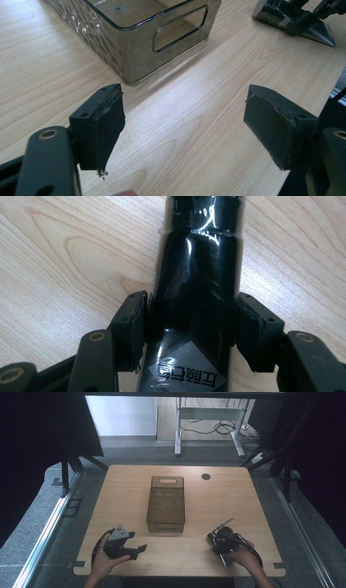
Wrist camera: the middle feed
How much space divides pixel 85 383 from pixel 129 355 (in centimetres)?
2.6

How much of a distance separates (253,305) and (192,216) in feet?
0.154

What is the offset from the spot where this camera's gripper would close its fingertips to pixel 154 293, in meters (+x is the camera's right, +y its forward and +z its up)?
(-0.017, -0.032, 0.007)

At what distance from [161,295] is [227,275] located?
0.030 meters

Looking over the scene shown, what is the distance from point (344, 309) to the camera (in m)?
0.108

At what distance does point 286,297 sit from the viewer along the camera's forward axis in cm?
10.8

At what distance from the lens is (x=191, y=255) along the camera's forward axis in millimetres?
73

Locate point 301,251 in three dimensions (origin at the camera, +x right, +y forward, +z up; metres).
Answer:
(0.079, 0.108, 0.026)

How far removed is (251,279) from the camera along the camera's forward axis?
0.109 meters

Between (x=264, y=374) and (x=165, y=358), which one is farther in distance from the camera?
(x=264, y=374)

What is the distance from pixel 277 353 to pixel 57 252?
13.1cm

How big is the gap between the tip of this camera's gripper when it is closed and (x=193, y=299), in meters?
0.037

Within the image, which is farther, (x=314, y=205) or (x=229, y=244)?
(x=314, y=205)

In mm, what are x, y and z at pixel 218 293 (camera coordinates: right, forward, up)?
(19, 76, 0)

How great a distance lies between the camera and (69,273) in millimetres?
111

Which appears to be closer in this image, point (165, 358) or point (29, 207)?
point (165, 358)

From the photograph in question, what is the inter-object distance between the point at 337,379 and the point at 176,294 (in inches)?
2.22

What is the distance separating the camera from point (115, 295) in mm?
110

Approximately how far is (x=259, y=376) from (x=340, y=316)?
0.062 m

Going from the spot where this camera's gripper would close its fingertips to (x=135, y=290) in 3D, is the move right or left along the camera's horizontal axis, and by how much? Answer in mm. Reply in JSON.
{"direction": "left", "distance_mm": 32}

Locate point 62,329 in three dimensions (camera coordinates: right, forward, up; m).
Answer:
(-0.070, 0.111, -0.023)

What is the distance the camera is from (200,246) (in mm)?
73

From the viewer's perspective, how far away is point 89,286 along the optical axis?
11.1cm

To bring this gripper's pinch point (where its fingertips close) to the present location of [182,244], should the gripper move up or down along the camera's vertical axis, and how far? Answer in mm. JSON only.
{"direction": "up", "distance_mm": 27}

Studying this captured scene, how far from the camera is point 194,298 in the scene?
0.247 feet
